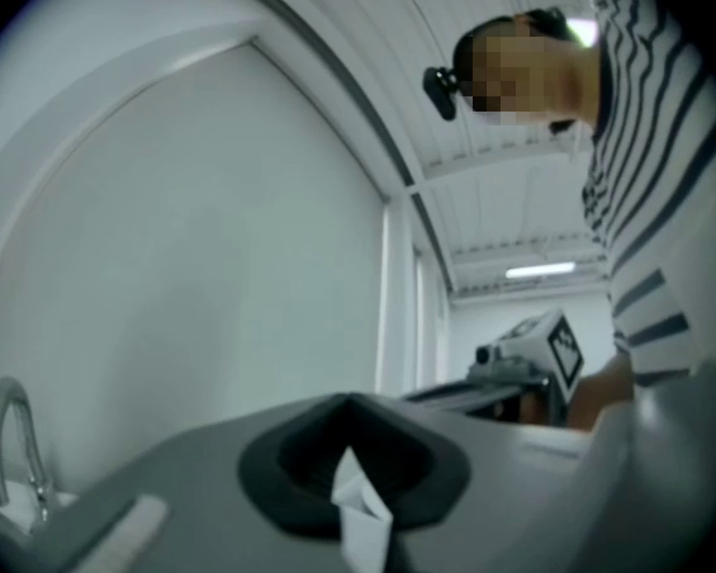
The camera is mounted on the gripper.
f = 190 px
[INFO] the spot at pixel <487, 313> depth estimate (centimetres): 368.2
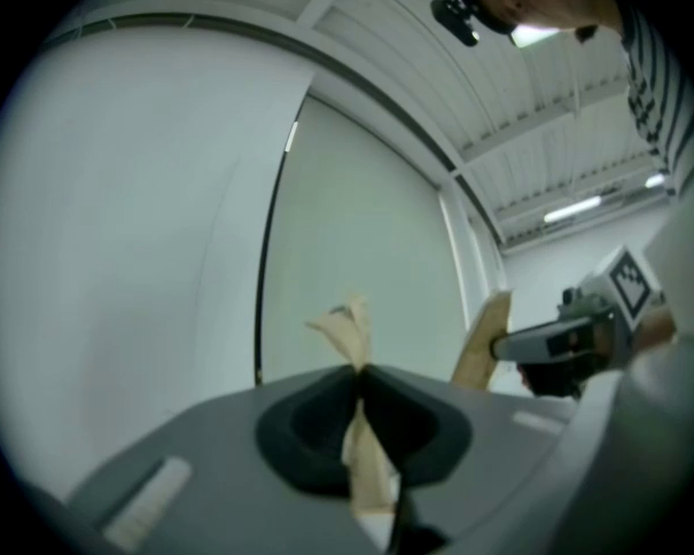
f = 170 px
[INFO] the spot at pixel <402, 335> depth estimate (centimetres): 70.7
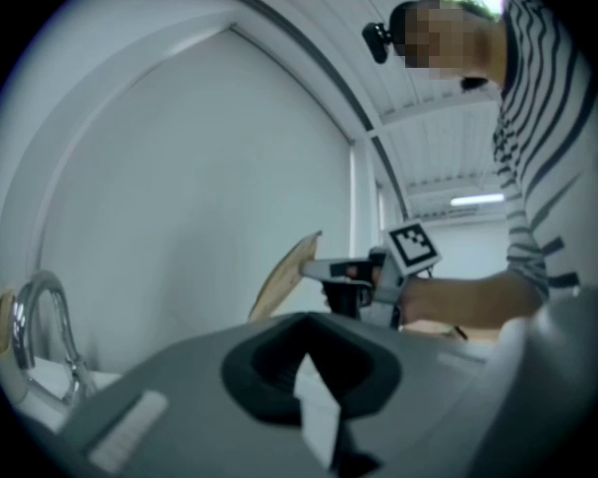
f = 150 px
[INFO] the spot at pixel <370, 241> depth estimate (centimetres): 109.0
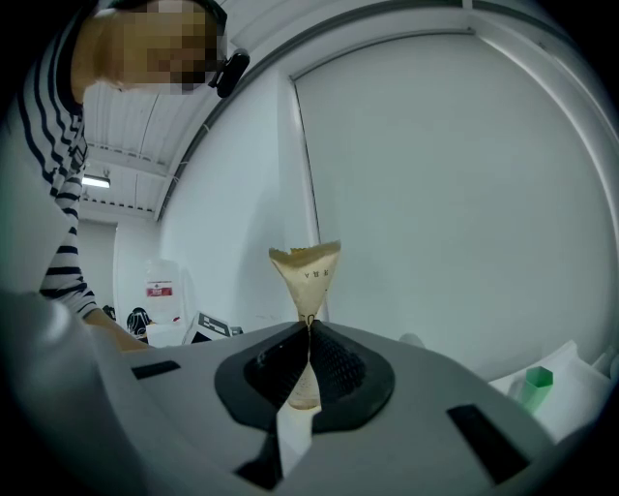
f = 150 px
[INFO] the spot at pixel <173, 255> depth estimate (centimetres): 116.9
